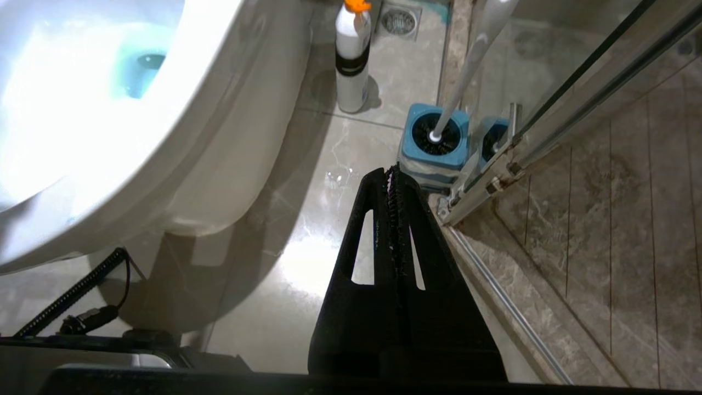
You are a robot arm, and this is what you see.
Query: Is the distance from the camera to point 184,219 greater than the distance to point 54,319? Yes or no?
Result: No
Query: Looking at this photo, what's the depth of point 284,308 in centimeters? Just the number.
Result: 58.3
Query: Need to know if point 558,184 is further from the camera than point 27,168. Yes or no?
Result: Yes
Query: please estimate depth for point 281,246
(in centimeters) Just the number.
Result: 62.0
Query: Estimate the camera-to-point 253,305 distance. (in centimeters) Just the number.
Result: 58.5
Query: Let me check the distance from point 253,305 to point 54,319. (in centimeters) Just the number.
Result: 33.1
